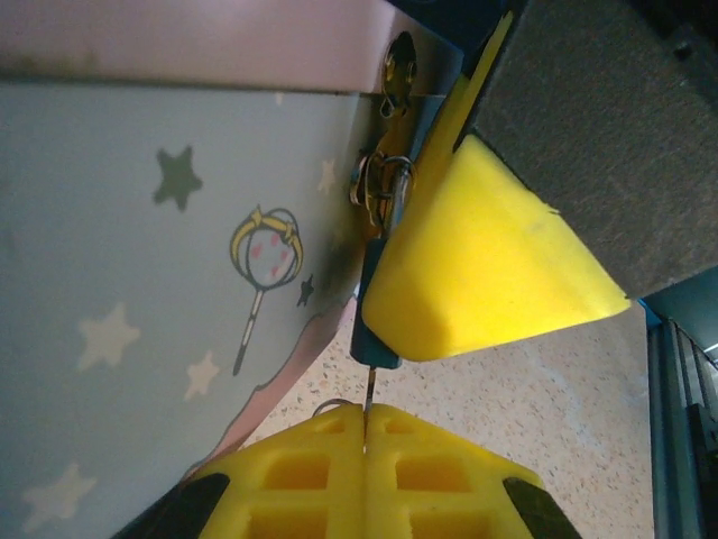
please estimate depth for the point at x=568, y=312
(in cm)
6.9 centimetres
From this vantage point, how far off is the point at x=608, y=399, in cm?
34.9 centimetres
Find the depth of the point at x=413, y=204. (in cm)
7.8 centimetres
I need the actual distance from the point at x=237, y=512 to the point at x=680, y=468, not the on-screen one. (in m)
0.425 metres
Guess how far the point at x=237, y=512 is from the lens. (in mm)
57 millimetres
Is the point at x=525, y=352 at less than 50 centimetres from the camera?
Yes
